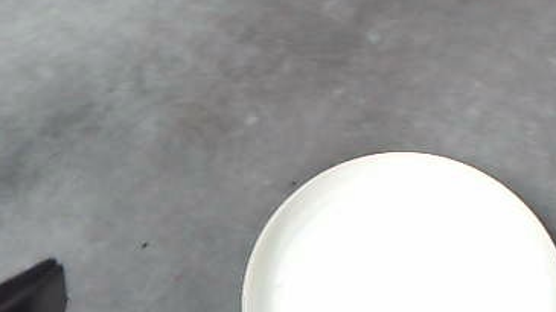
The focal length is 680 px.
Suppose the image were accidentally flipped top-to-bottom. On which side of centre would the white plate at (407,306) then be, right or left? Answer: right
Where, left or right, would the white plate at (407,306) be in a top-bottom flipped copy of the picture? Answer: right
